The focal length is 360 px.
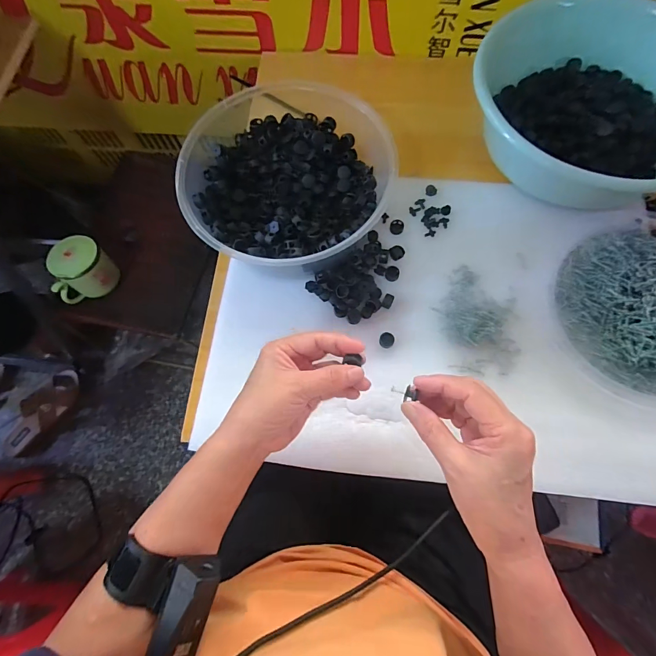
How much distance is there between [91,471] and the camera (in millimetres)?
981

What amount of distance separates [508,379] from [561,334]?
8.2cm

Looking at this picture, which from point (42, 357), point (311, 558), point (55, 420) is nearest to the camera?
point (311, 558)

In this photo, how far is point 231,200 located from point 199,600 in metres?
0.408

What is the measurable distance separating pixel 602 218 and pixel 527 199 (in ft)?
0.316

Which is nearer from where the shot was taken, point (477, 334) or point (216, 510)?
point (216, 510)

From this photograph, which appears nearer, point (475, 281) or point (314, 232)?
point (314, 232)

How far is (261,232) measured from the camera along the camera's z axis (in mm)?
419

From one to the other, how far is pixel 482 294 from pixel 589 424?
0.187 metres

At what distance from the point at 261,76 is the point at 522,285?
0.540 metres

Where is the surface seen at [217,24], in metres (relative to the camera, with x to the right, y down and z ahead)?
(-0.178, -0.489, 0.591)

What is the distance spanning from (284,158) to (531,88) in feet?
1.170

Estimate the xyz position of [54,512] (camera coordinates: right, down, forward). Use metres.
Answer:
(-0.714, 0.483, 0.959)

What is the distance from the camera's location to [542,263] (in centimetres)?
45.2

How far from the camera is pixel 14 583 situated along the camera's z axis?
3.052 feet

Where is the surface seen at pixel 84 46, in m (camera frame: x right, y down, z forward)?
(-0.438, -0.507, 0.665)

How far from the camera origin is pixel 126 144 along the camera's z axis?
105.2 cm

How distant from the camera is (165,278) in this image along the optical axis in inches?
28.17

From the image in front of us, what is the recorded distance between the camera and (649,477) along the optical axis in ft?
1.244

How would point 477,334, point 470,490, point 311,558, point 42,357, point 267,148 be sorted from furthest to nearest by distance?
point 42,357 → point 267,148 → point 477,334 → point 311,558 → point 470,490

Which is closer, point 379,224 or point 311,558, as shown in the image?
point 311,558

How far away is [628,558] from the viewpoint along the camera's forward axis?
74.3cm

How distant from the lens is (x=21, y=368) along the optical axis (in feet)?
3.574
